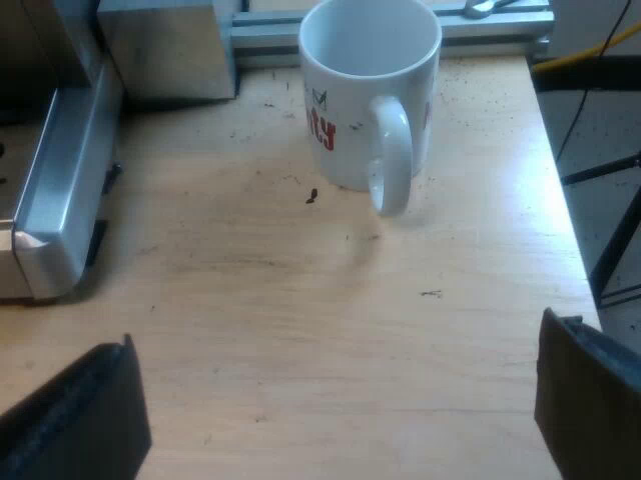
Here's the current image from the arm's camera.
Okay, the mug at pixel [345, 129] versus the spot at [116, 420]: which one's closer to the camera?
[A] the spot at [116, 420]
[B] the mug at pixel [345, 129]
[A]
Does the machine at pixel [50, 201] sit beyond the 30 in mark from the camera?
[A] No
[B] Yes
[A]
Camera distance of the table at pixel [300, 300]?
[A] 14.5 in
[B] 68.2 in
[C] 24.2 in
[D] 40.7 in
[A]
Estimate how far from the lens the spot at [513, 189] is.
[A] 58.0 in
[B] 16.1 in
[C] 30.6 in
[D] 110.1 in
[B]
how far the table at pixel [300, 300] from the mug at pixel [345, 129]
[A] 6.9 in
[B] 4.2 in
[B]
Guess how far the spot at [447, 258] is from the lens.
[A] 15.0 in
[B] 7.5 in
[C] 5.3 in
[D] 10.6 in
[A]
